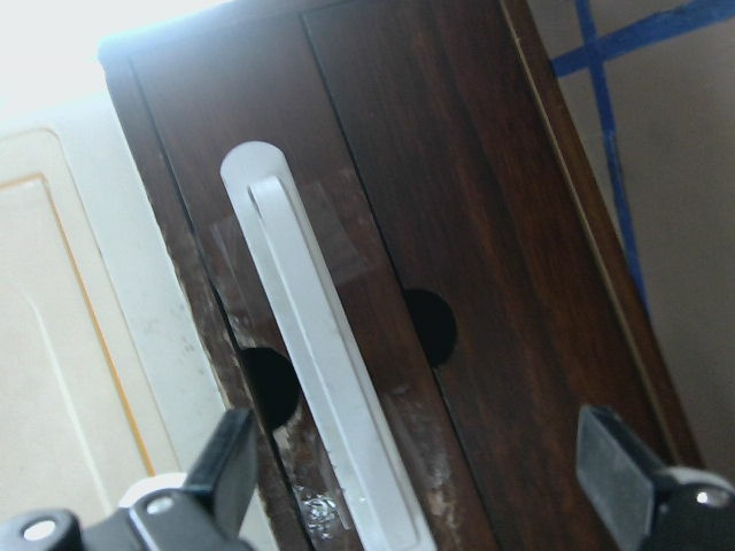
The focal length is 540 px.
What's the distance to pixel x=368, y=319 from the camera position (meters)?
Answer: ~0.248 m
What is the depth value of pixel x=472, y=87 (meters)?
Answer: ~0.264 m
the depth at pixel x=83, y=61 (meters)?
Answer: ~0.241 m
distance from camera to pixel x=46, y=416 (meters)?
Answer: ~0.229 m
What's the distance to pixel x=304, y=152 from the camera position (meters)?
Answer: ~0.248 m
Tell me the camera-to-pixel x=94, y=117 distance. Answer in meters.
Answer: ~0.238 m
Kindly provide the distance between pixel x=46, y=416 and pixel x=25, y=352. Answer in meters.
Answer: ~0.028 m
